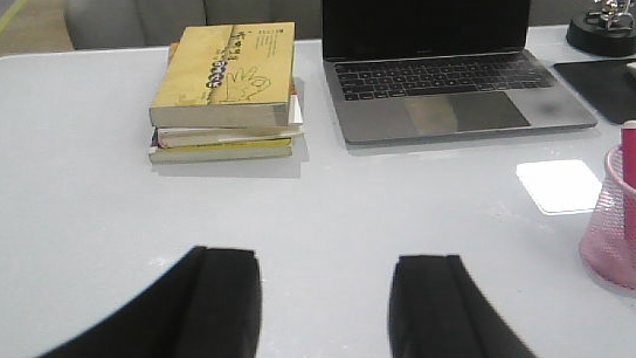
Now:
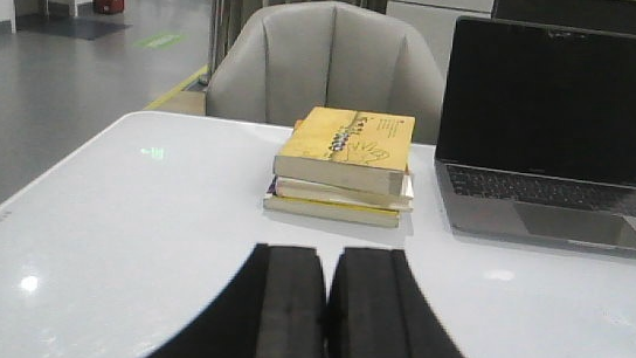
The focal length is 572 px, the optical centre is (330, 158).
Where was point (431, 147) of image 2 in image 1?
[318, 43]
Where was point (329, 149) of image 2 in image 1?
[206, 86]
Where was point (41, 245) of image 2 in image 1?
out of view
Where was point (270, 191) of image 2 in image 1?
[154, 143]
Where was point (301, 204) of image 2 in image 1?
[189, 151]
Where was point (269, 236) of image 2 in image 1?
[164, 196]
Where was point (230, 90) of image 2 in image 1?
[92, 8]
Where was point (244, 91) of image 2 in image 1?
[109, 4]
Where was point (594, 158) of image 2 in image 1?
[477, 29]
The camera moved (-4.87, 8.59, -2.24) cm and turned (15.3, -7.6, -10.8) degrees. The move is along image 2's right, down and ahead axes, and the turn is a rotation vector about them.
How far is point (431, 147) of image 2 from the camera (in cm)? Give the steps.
Match in image 1: (318, 43)
Lens distortion: small
Without the rotation = (318, 43) rotated by (-15.3, 7.6, 10.8) degrees = (401, 203)
Parallax in y = 203 - 147 = 56 px
Pixels from centre = 203 - 158 = 45 px
Depth = (focal length * move down - pixels from centre * move ahead) / parallax = (572 * 8.59 - 45 * (-2.24)) / 56 = (4913.48 - (-100.8)) / 56 = 5014.28 / 56 = 89.5 cm
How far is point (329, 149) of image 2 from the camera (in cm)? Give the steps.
Match in image 1: (206, 86)
Lens distortion: small
Without the rotation = (206, 86) rotated by (-15.3, 7.6, 10.8) degrees = (285, 224)
Parallax in y = 224 - 149 = 75 px
Pixels from centre = 224 - 158 = 66 px
Depth = (focal length * move down - pixels from centre * move ahead) / parallax = (572 * 8.59 - 66 * (-2.24)) / 75 = (4913.48 - (-147.84)) / 75 = 5061.32 / 75 = 67.5 cm
